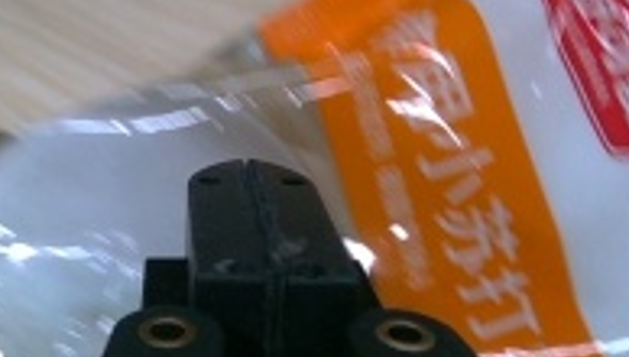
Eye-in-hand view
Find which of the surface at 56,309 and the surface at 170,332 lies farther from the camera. The surface at 56,309.
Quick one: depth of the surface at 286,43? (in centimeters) 21.4 centimeters.
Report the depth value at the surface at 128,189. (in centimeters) 17.7 centimeters.
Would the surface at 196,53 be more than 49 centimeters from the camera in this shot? No.
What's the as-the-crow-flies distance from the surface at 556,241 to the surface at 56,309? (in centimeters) 13.2 centimeters.
